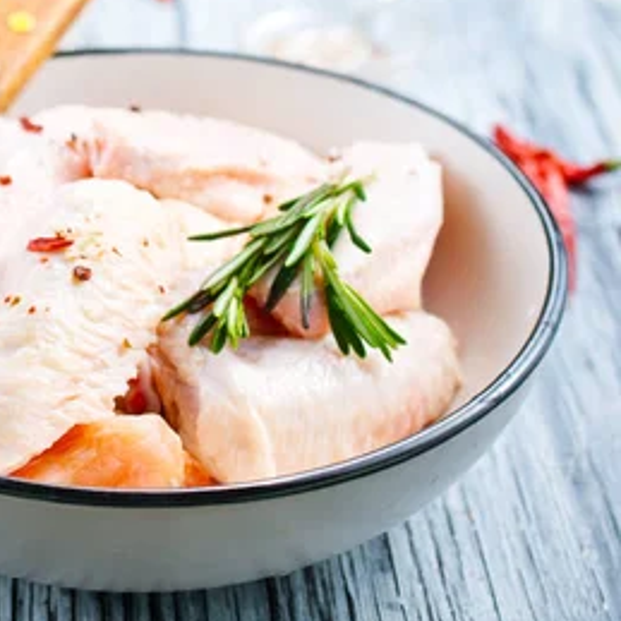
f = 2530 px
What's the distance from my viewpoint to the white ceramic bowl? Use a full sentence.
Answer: Along the camera's viewing axis, the white ceramic bowl is 61.5 centimetres out.
